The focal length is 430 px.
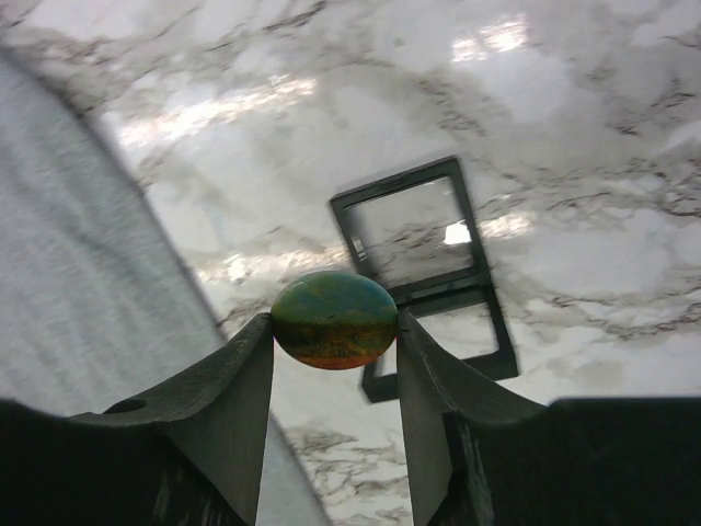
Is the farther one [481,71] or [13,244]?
[13,244]

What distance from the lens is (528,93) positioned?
198 millimetres

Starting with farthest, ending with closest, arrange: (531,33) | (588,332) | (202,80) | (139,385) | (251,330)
1. (139,385)
2. (588,332)
3. (202,80)
4. (531,33)
5. (251,330)

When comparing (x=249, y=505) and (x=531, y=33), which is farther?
(x=531, y=33)

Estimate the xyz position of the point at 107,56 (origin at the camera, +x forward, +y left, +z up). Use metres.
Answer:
(0.216, 0.125, 0.106)

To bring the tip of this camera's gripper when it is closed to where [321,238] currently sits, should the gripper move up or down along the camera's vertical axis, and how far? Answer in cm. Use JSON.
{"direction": "up", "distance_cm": 3.5}

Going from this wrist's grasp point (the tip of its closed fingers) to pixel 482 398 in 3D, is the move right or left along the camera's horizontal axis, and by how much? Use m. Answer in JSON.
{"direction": "right", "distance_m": 0.029}

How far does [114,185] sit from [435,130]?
0.580ft

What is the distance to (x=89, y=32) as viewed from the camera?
0.695 ft

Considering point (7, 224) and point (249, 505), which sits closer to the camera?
point (249, 505)

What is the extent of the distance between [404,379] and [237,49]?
17.6 cm

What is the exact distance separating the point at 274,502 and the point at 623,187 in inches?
13.15

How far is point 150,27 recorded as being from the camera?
20.7 centimetres

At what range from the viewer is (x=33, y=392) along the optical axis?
33.0cm

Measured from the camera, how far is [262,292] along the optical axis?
0.27m

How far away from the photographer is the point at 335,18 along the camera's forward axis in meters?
0.20

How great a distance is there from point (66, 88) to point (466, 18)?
0.675ft

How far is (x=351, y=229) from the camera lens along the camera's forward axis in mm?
233

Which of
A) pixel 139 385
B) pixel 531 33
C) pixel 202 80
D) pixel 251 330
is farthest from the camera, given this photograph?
pixel 139 385

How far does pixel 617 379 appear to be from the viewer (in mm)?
257

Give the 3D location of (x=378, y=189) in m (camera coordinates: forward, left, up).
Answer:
(0.218, -0.013, 0.038)

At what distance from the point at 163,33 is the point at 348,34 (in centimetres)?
9.1

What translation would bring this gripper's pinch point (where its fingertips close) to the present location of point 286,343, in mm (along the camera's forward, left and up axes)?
(-5, 16, -7)

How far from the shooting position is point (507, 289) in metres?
0.24

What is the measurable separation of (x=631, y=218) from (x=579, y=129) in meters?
0.06

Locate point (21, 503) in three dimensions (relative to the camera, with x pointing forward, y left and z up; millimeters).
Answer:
(39, 30, -22)

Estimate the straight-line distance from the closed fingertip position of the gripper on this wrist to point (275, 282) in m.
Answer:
0.12
